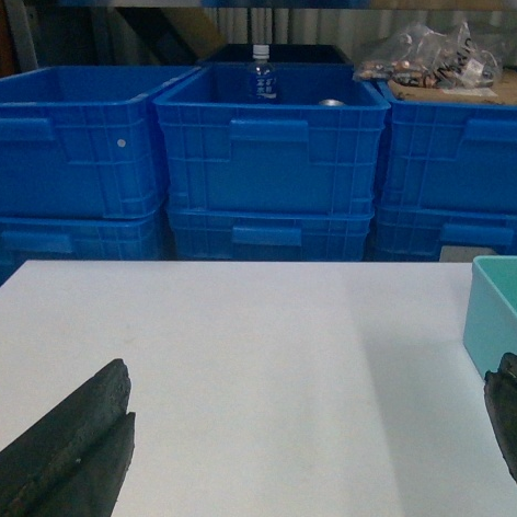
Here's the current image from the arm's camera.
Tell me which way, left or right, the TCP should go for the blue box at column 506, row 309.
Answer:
right
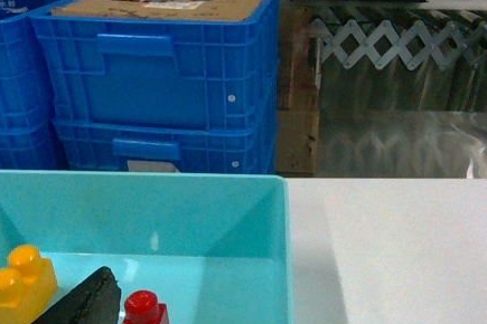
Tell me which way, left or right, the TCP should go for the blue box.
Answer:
left
